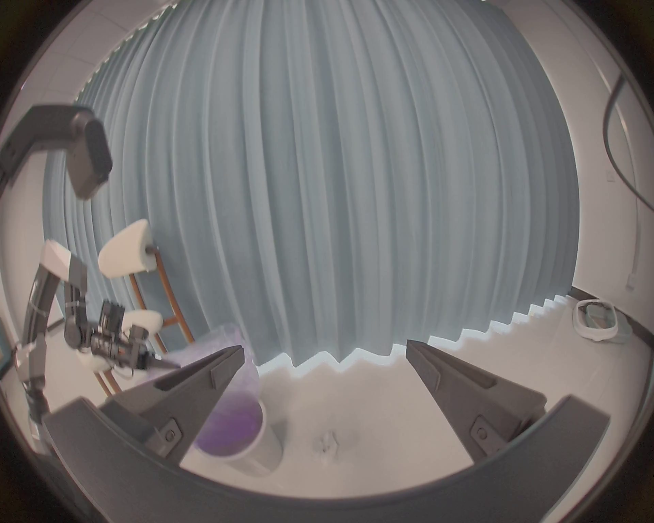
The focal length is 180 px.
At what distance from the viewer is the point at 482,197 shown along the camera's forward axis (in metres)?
0.58

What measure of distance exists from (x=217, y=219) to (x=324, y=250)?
0.44 m

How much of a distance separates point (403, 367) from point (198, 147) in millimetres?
1305

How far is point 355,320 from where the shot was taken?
2.467 feet

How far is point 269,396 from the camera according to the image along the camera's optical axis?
621mm

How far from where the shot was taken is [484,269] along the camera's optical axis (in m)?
0.68

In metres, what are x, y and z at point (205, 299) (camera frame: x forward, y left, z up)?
(0.699, 0.552, -0.171)

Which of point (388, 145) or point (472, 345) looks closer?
point (388, 145)

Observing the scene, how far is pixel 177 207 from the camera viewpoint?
0.57 metres

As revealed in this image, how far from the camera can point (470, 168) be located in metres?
0.55

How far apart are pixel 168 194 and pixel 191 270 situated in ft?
1.15

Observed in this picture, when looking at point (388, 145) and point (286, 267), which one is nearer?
point (388, 145)

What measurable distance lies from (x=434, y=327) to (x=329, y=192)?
0.82 m

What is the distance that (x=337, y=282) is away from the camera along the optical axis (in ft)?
2.33

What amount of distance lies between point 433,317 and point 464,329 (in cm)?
27.4

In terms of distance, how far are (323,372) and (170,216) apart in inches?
38.86

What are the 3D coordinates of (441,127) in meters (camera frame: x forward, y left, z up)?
(0.512, -0.453, 0.533)

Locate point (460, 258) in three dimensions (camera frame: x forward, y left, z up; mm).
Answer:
(670, -594, 16)

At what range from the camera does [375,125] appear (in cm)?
51.7

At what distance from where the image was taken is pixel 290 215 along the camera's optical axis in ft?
2.17
